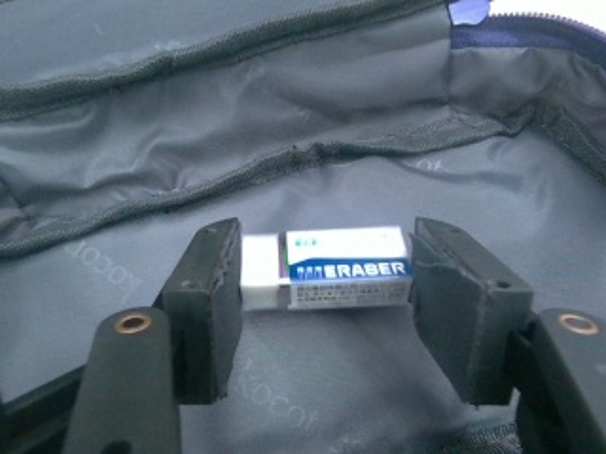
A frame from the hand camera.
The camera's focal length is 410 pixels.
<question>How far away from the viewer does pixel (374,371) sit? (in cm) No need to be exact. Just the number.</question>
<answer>11</answer>
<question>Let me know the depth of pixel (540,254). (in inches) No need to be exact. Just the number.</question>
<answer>5</answer>
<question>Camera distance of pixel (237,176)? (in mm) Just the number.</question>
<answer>134</answer>
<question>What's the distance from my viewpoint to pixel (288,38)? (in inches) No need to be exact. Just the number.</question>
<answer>5</answer>
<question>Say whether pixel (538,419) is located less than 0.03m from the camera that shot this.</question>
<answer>no</answer>
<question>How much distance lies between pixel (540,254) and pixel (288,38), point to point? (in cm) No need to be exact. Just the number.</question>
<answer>10</answer>
